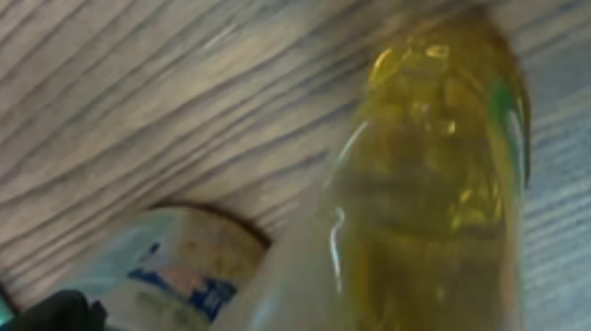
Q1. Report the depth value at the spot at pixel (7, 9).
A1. Approx. 22.4 cm

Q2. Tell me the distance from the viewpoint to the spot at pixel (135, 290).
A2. Approx. 19.2 cm

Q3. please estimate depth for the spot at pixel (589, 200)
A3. Approx. 19.4 cm

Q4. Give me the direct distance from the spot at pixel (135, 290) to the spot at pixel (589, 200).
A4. Approx. 12.5 cm

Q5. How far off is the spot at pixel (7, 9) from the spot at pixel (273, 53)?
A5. Approx. 8.2 cm

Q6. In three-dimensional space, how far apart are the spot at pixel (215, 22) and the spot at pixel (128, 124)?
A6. Approx. 4.5 cm

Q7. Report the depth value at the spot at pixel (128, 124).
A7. Approx. 22.9 cm

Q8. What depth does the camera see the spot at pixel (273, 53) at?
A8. Approx. 20.4 cm

